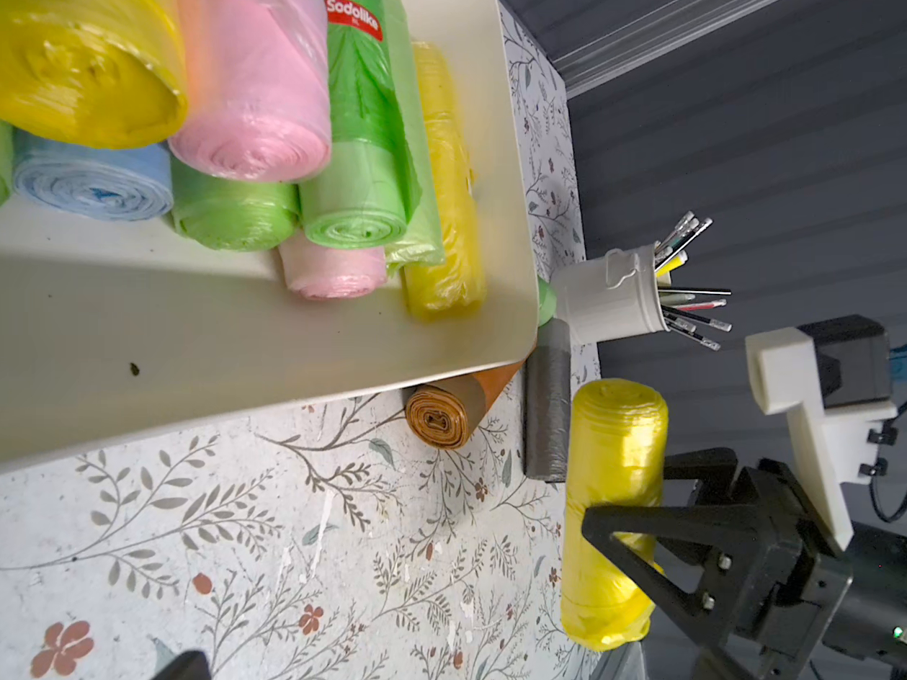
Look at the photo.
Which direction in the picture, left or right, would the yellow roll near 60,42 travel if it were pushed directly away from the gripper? Left
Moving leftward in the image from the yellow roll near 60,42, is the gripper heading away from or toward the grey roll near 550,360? Away from
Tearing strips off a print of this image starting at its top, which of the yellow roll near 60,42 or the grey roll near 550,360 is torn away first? The yellow roll
